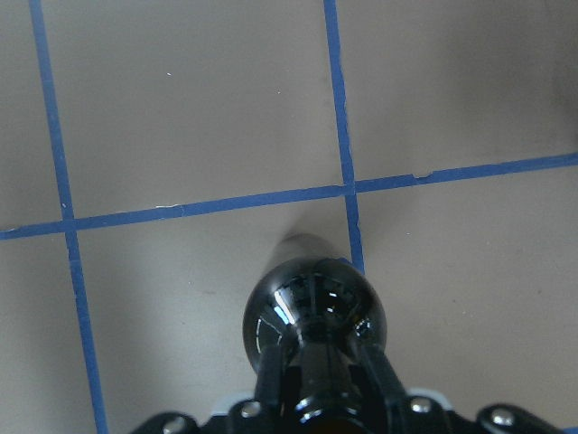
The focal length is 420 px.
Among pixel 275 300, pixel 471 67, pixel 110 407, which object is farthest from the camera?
pixel 110 407

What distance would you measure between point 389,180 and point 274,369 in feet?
0.80

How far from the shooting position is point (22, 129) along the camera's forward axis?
0.35 m

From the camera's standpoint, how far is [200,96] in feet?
1.14

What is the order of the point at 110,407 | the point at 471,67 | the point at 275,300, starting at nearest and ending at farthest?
the point at 275,300 < the point at 471,67 < the point at 110,407

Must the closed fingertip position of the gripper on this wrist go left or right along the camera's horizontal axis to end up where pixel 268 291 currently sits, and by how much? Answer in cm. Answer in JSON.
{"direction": "left", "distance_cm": 2.4}

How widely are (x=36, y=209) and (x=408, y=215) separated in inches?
12.52

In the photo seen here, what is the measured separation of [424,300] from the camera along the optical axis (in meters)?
0.36

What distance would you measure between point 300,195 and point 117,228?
159mm

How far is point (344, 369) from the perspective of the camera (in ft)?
0.46

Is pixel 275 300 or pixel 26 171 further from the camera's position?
pixel 26 171

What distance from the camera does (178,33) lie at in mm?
345

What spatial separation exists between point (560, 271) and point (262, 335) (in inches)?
11.33

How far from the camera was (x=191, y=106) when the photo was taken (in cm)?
34.9

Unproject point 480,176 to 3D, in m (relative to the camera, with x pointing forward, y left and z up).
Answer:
(0.350, -0.156, 0.032)

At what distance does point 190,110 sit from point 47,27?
0.452 ft

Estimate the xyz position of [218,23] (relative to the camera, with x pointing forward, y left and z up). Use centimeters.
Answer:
(34.4, 6.3, 15.7)

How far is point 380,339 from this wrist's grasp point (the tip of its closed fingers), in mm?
57

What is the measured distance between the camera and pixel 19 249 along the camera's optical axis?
0.36 m

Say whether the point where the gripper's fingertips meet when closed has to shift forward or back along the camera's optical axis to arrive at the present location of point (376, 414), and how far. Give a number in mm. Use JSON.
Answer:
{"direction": "back", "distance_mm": 45}

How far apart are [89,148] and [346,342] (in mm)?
289

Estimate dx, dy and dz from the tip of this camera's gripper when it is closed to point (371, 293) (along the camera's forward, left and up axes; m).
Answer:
(0.054, -0.029, 0.020)

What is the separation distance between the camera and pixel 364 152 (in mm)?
350

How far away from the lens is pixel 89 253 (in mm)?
359

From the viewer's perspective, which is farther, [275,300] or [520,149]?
[520,149]

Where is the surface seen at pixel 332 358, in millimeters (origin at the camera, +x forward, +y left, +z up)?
(146, -13, -50)

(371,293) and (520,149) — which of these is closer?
(371,293)
